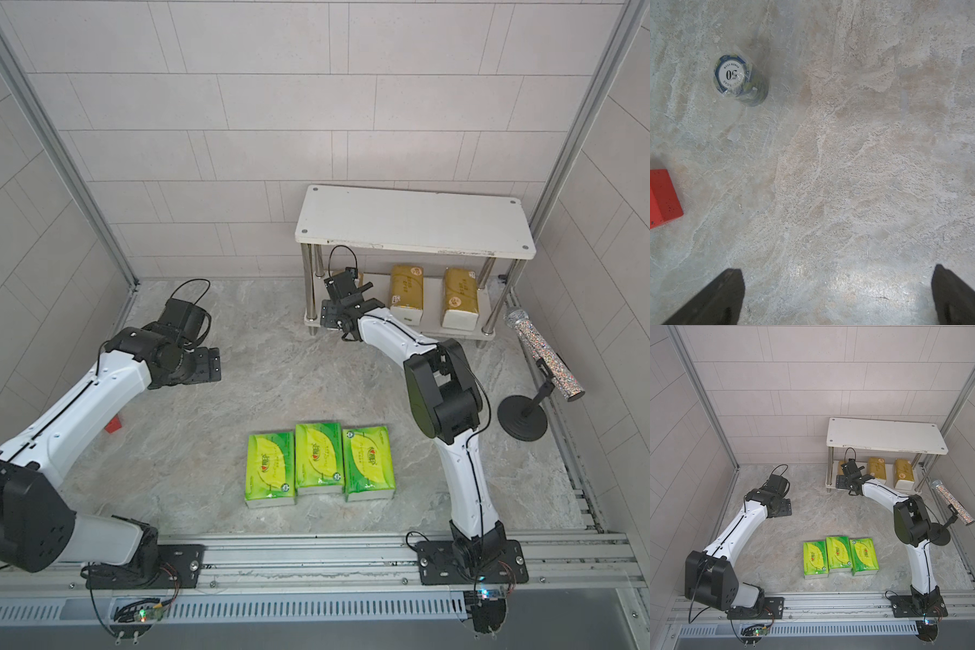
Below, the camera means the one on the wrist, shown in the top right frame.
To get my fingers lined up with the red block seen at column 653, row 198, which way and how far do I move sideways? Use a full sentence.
Taken left-right from the claw, the red block seen at column 653, row 198 is located 7.8 inches to the left.
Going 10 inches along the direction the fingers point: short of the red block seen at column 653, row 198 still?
no
